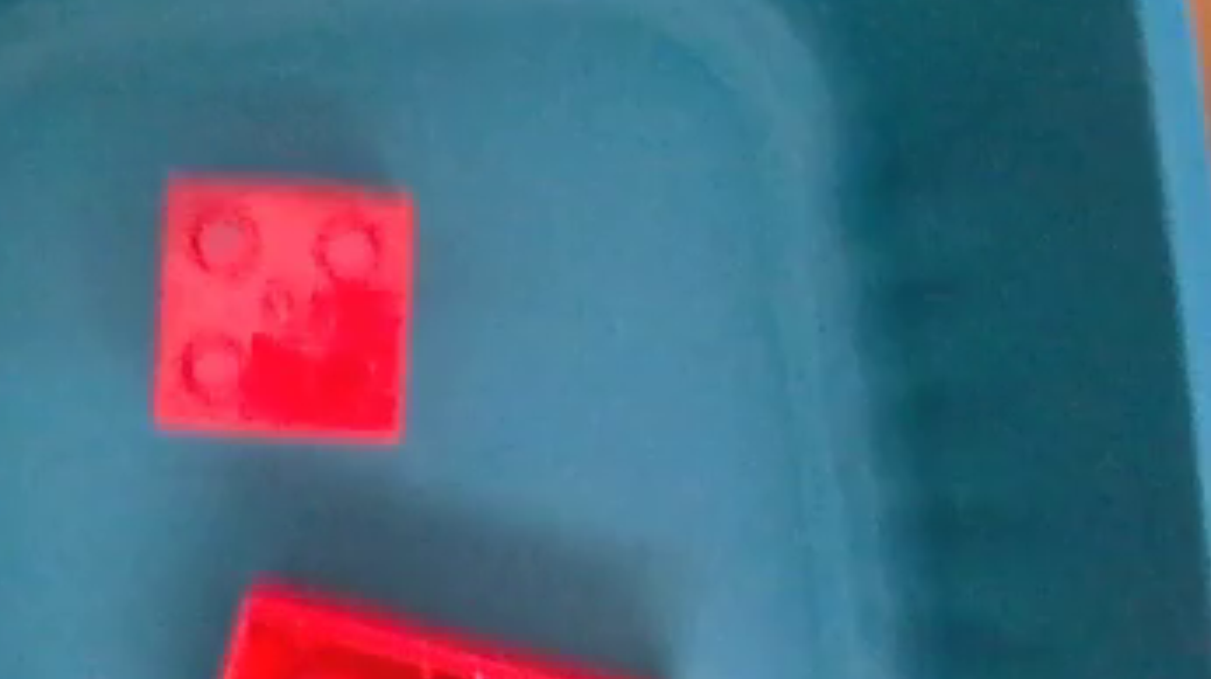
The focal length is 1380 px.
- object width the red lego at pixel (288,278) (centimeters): 3.1
